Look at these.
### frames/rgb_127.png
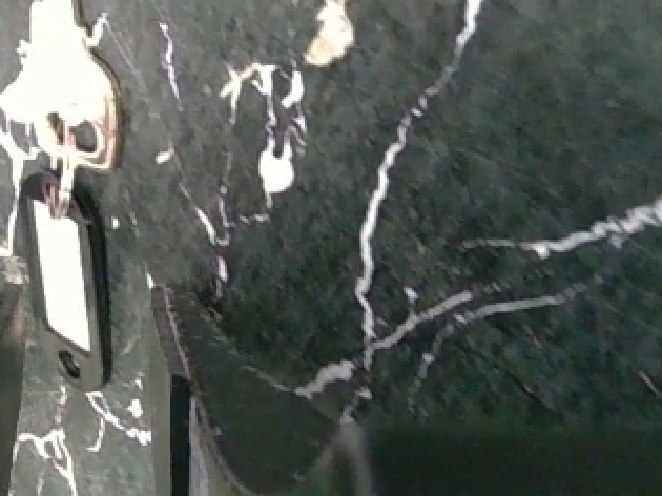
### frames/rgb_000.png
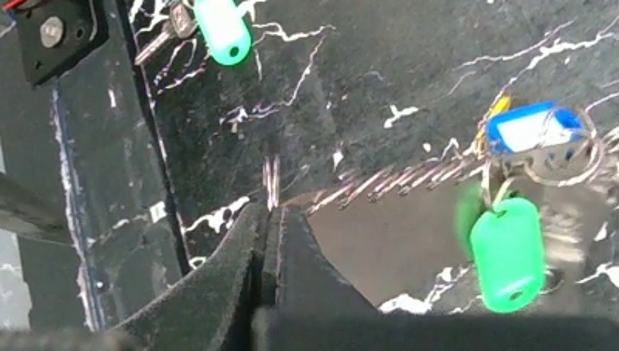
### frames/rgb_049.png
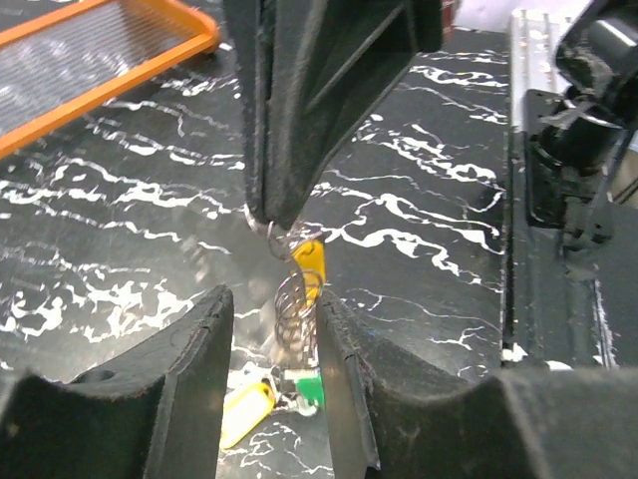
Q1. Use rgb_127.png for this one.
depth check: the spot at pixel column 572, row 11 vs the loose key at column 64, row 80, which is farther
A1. The loose key at column 64, row 80.

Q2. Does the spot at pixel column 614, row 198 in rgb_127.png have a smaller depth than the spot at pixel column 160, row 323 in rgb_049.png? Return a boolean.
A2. True

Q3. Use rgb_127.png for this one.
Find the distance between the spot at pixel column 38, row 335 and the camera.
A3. 0.191 m.

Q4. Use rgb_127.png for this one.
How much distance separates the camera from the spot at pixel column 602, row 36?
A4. 0.091 m.

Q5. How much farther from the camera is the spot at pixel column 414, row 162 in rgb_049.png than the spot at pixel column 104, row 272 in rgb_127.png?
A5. 0.264 m.

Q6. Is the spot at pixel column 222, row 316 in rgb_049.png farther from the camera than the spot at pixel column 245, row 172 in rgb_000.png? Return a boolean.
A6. False

